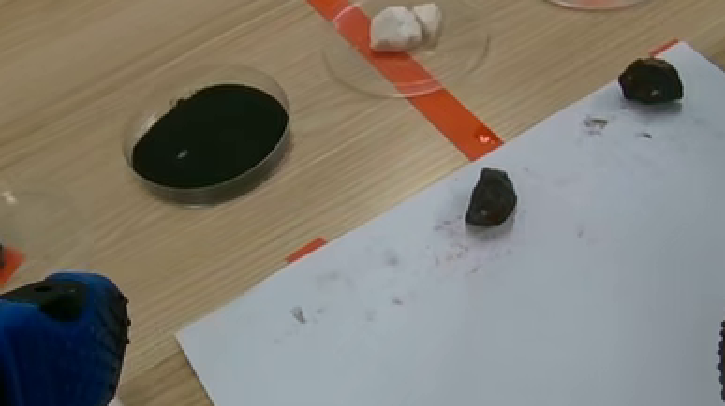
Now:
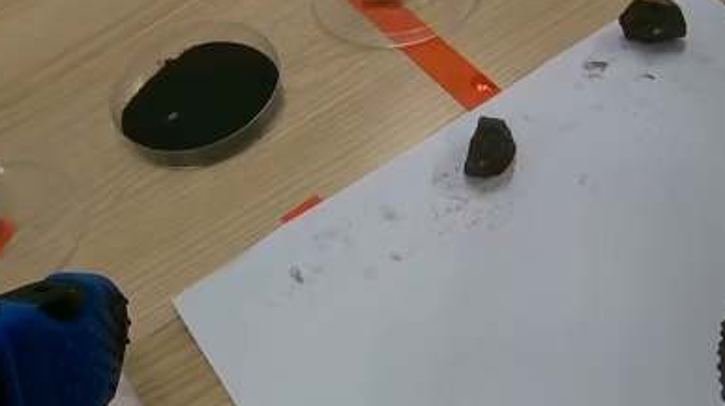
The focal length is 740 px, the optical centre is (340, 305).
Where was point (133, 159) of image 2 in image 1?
[142, 195]
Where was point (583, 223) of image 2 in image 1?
[580, 275]
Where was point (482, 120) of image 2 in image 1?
[484, 171]
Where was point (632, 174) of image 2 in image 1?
[628, 229]
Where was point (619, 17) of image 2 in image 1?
[618, 78]
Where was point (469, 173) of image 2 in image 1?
[470, 221]
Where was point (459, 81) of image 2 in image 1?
[463, 132]
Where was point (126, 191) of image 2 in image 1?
[134, 226]
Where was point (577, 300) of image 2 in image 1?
[573, 350]
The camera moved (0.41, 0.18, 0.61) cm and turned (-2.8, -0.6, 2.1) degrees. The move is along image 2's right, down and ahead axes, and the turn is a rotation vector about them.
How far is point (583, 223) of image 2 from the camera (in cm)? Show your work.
Same point in image 1: (580, 275)
Lens distortion: small
Without the rotation = (580, 275) rotated by (2.8, 0.6, -2.1) degrees = (588, 230)
Shift in y = 230 − 223 = 7 px, too small to triangulate
Estimated depth ≈ 30.6 cm
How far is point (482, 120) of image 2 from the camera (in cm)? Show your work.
Same point in image 1: (484, 171)
Lens distortion: small
Without the rotation = (484, 171) rotated by (2.8, 0.6, -2.1) degrees = (488, 128)
Shift in y = 128 − 120 = 8 px, too small to triangulate
Estimated depth ≈ 32.0 cm
